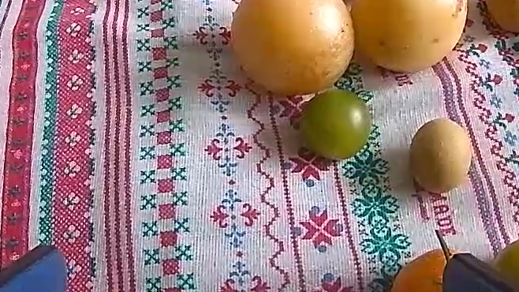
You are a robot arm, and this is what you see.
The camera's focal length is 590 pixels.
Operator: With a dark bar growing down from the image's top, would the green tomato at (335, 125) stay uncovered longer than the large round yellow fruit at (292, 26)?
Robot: Yes
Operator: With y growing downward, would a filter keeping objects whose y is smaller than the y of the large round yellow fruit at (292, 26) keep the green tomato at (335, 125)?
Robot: No
